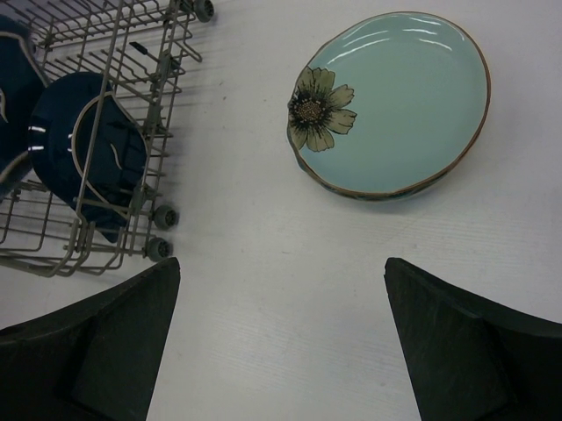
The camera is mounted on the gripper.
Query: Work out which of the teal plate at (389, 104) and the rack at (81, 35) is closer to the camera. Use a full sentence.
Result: Between the teal plate at (389, 104) and the rack at (81, 35), the one closer to the camera is the teal plate.
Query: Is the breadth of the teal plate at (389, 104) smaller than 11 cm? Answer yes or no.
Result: No.
